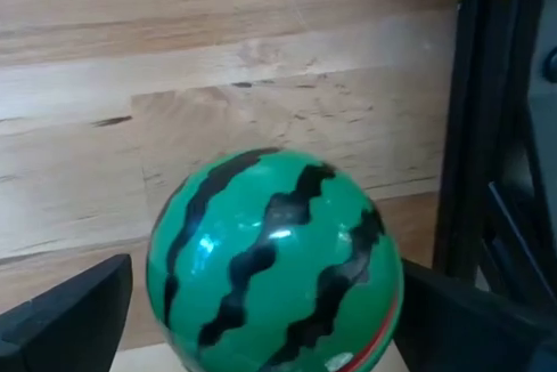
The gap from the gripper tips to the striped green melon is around 4.2 centimetres.
